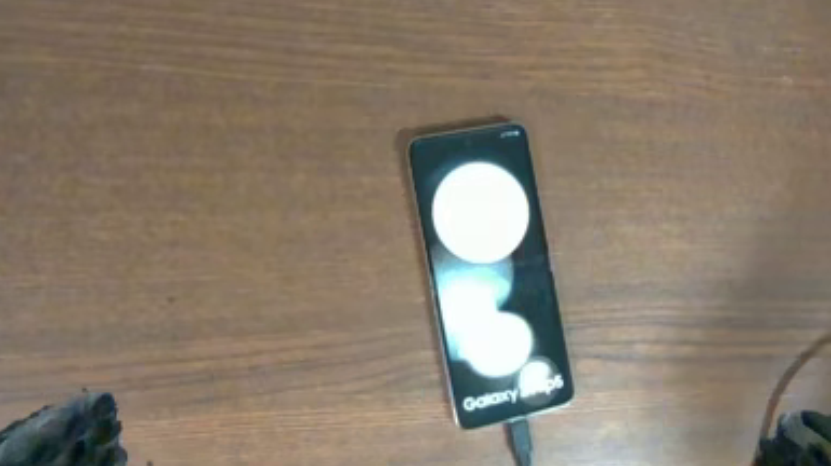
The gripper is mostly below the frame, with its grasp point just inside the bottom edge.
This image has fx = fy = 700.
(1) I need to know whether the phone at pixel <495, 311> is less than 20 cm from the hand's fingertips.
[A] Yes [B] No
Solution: [B]
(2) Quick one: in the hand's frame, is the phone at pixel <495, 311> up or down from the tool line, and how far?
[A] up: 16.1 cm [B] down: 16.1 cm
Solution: [B]
